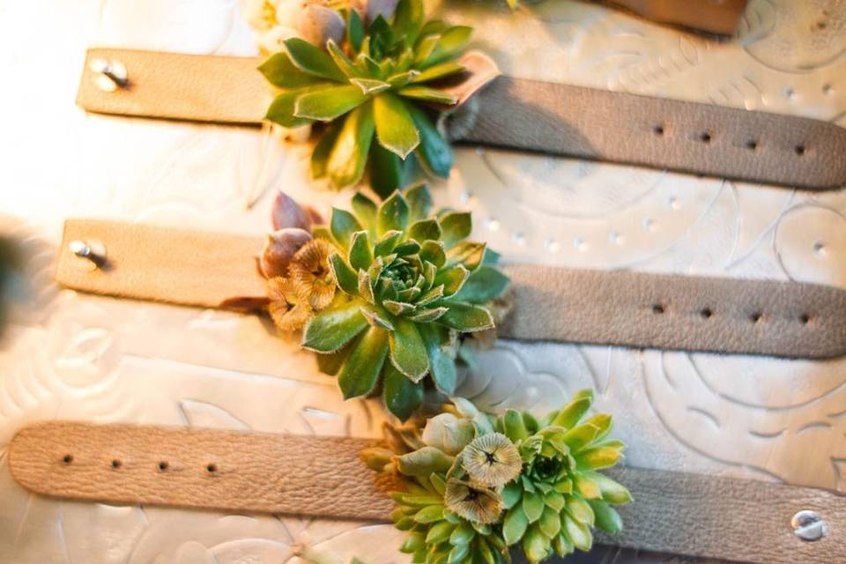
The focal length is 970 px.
From this photo, how wide is the pointed succulent leaf located at (352, 147), in centimetres? A rough figure will do.
=> 1
Grasp planning: width of the green succulent rosette located at (401, 297), in centimetres? A rough figure will do.
=> 5
Can the hand, opened 5 centimeters, get around the leather strap end located at (202, 470)?
=> Yes.
